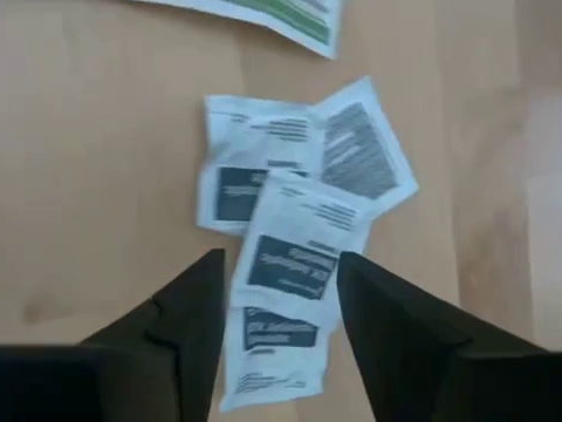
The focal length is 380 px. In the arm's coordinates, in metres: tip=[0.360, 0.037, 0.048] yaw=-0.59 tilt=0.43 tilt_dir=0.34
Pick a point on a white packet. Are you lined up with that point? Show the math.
White packet: at (310, 224)
Going straight down, the gripper lands at: (248, 256)
Offset right in the picture ≈ 0.026 m
Offset up in the picture ≈ 0.011 m
Picture right, in the arm's axes = (cos(yaw), sin(yaw)) = (cos(-0.59), sin(-0.59)) = (0.831, -0.556)
Picture up, in the arm's axes = (-sin(yaw), cos(yaw)) = (0.556, 0.831)
Move = offset right × picture right + offset up × picture up = 0.026 × (0.831, -0.556) + 0.011 × (0.556, 0.831) = (0.028, -0.005) m
New position = tip + move = (0.360, 0.037) + (0.028, -0.005) = (0.388, 0.032) m
Distance to move = √(0.028² + (-0.005)²) = 0.028 m
Lined up (within 0.02 m)? 0.028 ≥ 0.02, so no
